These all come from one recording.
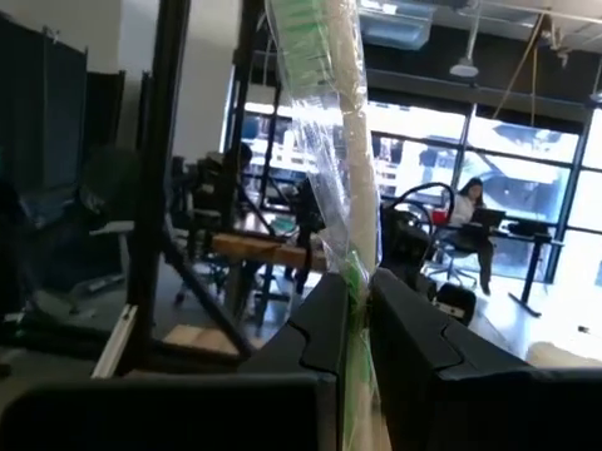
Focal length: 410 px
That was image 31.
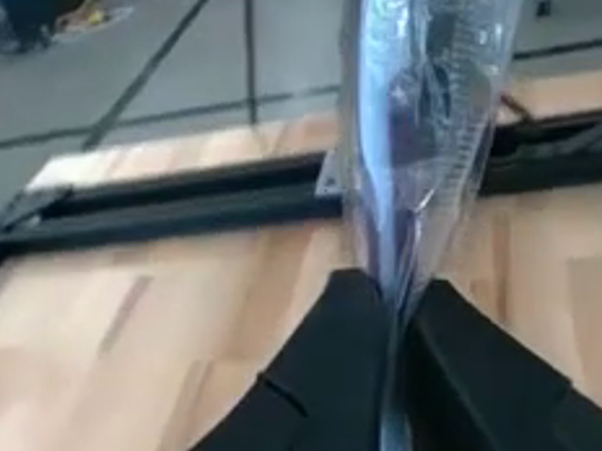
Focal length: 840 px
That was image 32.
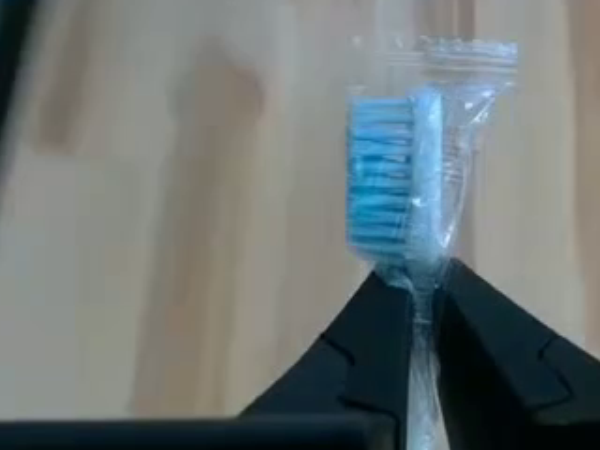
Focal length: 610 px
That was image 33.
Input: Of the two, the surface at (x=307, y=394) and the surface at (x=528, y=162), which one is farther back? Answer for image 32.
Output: the surface at (x=528, y=162)
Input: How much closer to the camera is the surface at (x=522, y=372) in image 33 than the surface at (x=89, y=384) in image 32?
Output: 0.48 meters
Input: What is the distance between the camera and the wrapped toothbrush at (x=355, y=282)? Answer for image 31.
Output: 0.10 meters
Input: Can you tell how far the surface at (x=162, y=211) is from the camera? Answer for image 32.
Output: 0.70 meters
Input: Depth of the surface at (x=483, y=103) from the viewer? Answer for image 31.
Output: 4.06 meters
